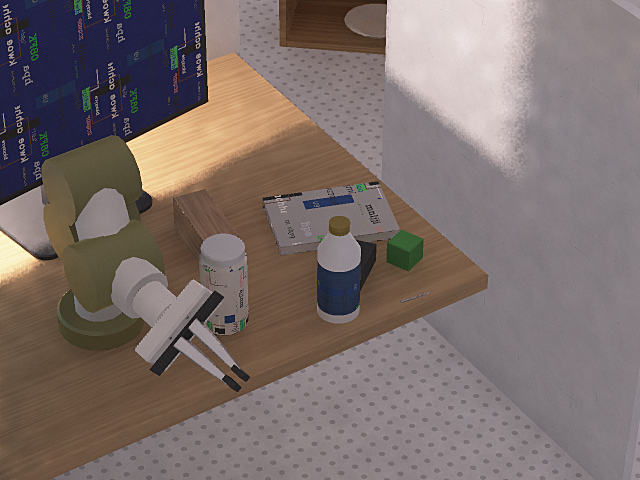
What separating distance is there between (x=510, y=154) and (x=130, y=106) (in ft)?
2.378

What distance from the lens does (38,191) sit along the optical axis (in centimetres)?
285.8

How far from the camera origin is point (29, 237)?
9.079 ft

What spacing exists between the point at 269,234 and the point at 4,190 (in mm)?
403

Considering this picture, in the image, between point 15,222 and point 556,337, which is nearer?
point 15,222

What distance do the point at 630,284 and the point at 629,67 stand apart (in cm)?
39.2

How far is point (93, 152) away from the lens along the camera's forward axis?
243.2 cm

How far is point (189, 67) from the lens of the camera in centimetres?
287.1

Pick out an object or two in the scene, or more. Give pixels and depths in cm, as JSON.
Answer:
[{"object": "book", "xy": [315, 208], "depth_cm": 281.7}, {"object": "bottle", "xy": [338, 273], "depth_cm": 257.3}]

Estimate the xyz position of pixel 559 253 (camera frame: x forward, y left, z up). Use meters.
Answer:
(3.163, -0.413, -0.023)

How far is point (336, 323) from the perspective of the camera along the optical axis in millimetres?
2631

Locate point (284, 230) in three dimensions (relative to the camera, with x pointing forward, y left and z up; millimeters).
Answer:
(2773, 54, 14)

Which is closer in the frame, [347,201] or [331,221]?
[331,221]

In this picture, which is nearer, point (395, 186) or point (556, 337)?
point (556, 337)

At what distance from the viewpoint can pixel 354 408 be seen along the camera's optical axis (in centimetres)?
346.1

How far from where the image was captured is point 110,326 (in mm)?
2570

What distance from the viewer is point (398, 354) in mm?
3581

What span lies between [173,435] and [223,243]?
36.83 inches
